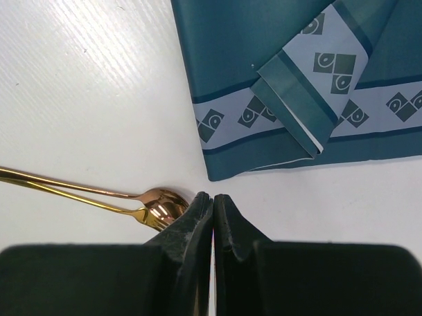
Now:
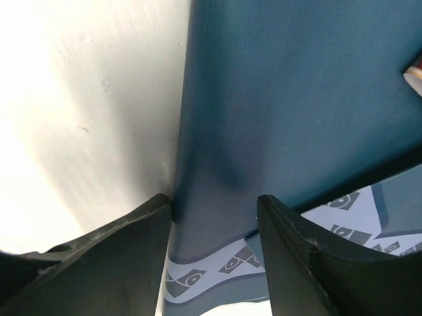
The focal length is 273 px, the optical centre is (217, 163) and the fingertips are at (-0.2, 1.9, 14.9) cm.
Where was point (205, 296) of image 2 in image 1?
[234, 149]
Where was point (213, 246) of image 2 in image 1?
[221, 87]
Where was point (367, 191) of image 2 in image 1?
[331, 10]
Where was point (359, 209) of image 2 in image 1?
[332, 31]
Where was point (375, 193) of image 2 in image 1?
[341, 12]
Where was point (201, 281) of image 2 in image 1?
[224, 127]
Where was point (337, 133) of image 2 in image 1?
out of view
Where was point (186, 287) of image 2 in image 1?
[211, 131]
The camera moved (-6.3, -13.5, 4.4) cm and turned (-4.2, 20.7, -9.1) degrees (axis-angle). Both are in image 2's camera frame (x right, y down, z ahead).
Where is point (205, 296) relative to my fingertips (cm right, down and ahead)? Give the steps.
Match in image 1: (234, 149)
Lens distortion: small
Without the rotation = (234, 149) rotated by (4.2, -20.7, 9.1) degrees = (137, 123)
Disparity in y = 123 − 296 = -173 px
Pixels from centre = 123 − 163 = -40 px
Depth = (focal length × move down − pixels from centre × move ahead) / disparity = (273 × (-13.5) − (-40) × 4.4) / (-173) = (-3685.5 − (-176)) / (-173) = -3509.5 / (-173) = 20.3 cm
Right of the camera = (x − centre x) × depth / focal length = (205 − 217) × 20.3 / 273 = -0.9 cm
Down from the camera = (y − centre y) × depth / focal length = (296 − 163) × 20.3 / 273 = 9.9 cm
Offset = (right, down, depth) − fingertips = (-0.9, 9.9, 20.3) − (-0.2, 1.9, 14.9) = (-0.7, 8.0, 5.4) cm
Between the fingers? no
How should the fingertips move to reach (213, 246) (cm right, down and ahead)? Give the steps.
Match in image 1: (221, 87)
Lens distortion: small
Without the rotation = (221, 87) rotated by (4.2, -20.7, 9.1) degrees = (133, 53)
Disparity in y = 53 − 246 = -193 px
Pixels from centre = 53 − 163 = -110 px
Depth = (focal length × move down − pixels from centre × move ahead) / disparity = (273 × (-13.5) − (-110) × 4.4) / (-193) = (-3685.5 − (-484)) / (-193) = -3201.5 / (-193) = 16.6 cm
Right of the camera = (x − centre x) × depth / focal length = (213 − 217) × 16.6 / 273 = -0.2 cm
Down from the camera = (y − centre y) × depth / focal length = (246 − 163) × 16.6 / 273 = 5.0 cm
Offset = (right, down, depth) − fingertips = (-0.2, 5.0, 16.6) − (-0.2, 1.9, 14.9) = (0.0, 3.1, 1.7) cm
Between the fingers? no
